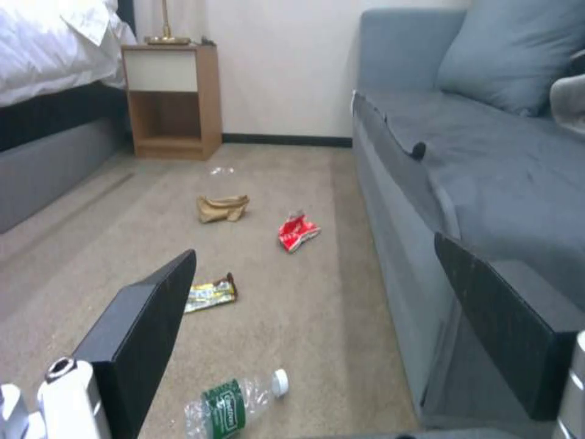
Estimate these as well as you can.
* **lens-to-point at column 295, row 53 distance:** 1.75 m.
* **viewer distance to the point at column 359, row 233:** 1.04 m.
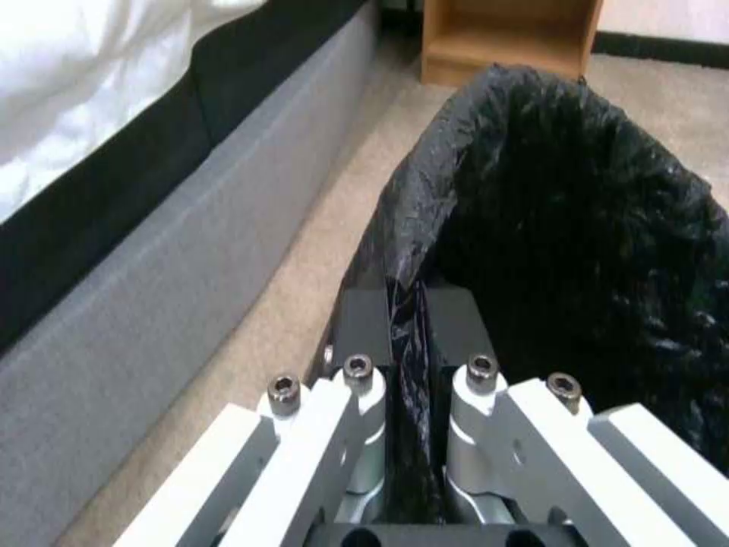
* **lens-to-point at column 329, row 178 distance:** 0.78 m.
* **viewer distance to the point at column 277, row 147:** 0.58 m.
